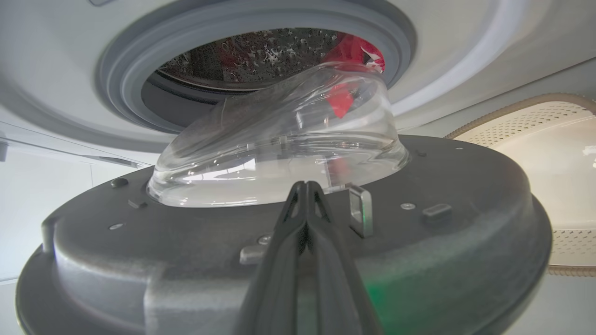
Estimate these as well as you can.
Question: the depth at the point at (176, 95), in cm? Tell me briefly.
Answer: Around 31 centimetres.

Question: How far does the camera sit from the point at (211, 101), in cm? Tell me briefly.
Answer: Approximately 34 centimetres.

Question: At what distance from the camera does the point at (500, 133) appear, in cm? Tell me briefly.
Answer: 31 centimetres.

